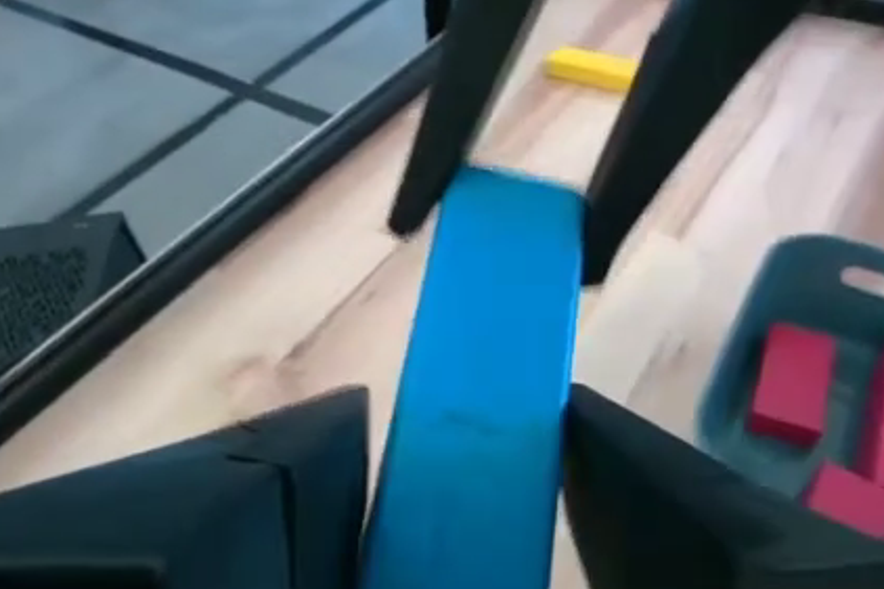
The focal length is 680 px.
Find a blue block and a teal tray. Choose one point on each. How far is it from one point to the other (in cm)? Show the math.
Blue block: pixel (455, 579), depth ≈ 8.7 cm
Teal tray: pixel (813, 294), depth ≈ 35.0 cm
Gap across the image ≈ 21.2 cm
Depth gap = 35.0 - 8.7 = 26.3 cm
Total distance = √(gap across the image² + depth gap²) = √(21.2² + 26.3²) = 33.8 cm
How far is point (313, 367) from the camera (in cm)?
39.5
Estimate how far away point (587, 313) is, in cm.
39.9
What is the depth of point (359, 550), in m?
0.09
